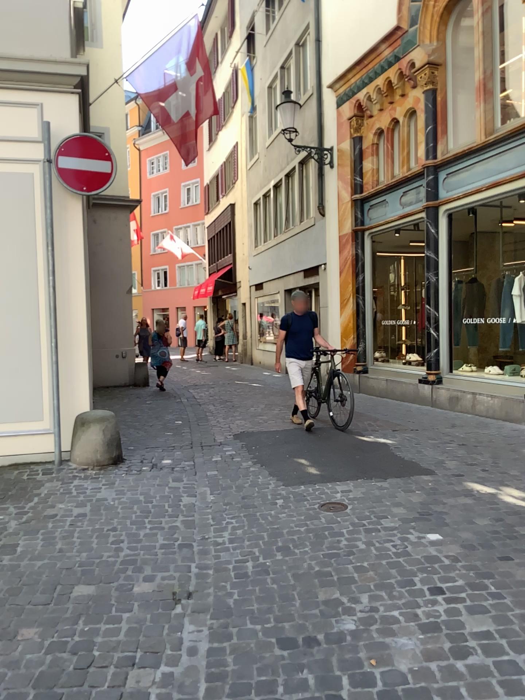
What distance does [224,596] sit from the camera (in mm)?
2838

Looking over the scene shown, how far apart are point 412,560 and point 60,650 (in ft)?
5.90

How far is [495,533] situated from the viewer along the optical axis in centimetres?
345

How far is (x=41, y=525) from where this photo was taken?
3766 millimetres

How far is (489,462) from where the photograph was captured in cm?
492

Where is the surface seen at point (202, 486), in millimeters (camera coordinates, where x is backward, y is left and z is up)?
(-4570, 484, -1096)

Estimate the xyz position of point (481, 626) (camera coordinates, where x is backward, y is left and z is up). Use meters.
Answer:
(-2.46, -0.93, -1.18)

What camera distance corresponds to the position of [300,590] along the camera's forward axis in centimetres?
285

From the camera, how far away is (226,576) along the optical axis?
304 cm

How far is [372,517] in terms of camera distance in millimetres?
3779

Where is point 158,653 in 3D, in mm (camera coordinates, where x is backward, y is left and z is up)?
(-2383, 432, -1258)

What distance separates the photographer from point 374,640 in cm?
241

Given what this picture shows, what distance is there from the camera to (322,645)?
2.39 m

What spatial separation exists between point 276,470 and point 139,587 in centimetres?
215
